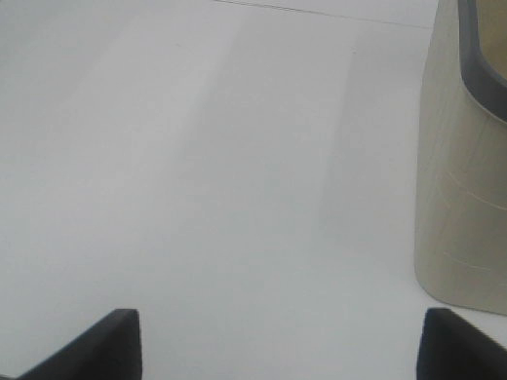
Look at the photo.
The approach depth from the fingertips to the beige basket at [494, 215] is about 17.0 cm.
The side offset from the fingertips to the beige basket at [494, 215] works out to 13.2 cm to the right.
